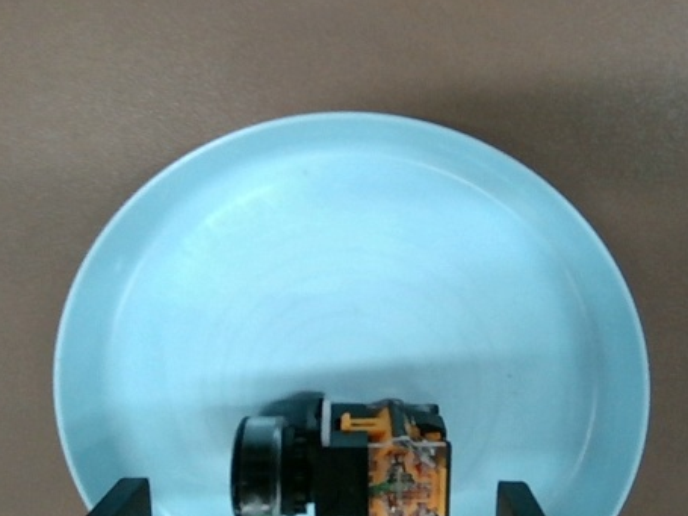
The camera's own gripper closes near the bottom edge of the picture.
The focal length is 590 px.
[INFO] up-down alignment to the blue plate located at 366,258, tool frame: Up 70 millimetres.
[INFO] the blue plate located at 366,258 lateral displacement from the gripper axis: Right 12 millimetres.
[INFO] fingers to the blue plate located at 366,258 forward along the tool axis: 29 millimetres.
